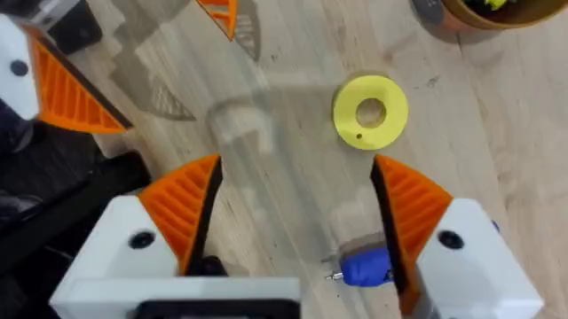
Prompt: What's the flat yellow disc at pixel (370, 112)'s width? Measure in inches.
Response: Approx. 3.5 in.

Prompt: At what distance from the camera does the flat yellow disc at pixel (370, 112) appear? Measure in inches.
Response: Approx. 15.6 in.

